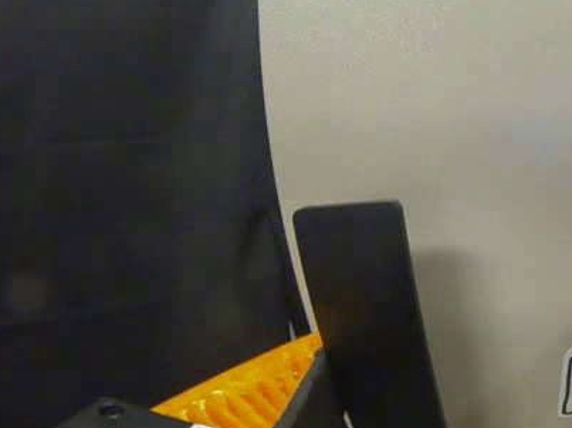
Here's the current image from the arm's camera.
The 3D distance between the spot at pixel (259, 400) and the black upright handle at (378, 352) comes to 39 millimetres.
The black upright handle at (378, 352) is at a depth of 130 millimetres.
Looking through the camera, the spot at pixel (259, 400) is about 119 millimetres away.
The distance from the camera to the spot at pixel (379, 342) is 130 millimetres.
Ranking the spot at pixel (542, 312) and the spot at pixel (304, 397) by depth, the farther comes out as the spot at pixel (542, 312).
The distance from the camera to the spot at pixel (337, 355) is 135 millimetres.
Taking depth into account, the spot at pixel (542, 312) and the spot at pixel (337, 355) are 72 millimetres apart.
